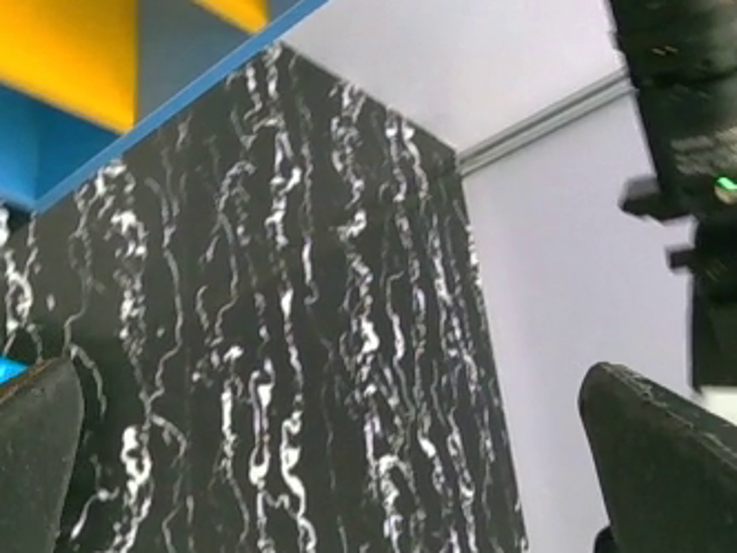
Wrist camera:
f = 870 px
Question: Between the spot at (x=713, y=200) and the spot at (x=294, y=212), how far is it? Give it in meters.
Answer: approx. 0.637 m

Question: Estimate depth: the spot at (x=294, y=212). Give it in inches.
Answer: approx. 36.5 in

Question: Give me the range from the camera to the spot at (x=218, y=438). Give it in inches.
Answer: approx. 28.9 in

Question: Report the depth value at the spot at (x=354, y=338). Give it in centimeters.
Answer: approx. 92.6 cm

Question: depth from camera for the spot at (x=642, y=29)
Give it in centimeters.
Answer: approx. 30.8 cm

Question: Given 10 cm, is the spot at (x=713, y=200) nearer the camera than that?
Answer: no

